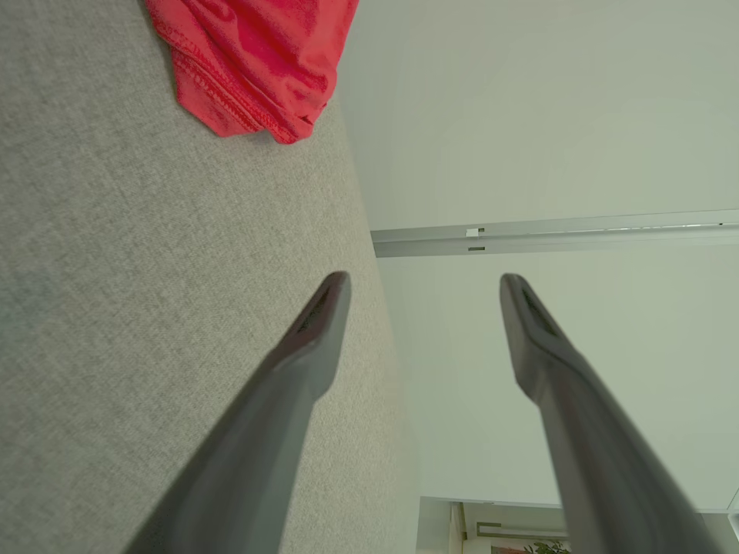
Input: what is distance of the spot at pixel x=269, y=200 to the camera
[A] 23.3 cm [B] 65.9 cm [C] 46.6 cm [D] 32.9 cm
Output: A
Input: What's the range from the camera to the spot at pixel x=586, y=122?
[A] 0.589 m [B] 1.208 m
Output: A
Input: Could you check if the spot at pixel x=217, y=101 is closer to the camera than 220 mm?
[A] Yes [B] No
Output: A
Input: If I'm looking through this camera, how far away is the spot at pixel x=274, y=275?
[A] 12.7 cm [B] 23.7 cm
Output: B
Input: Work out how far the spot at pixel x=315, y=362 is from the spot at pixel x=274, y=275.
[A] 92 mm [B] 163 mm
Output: B
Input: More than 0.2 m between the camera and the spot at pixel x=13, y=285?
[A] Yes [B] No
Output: B
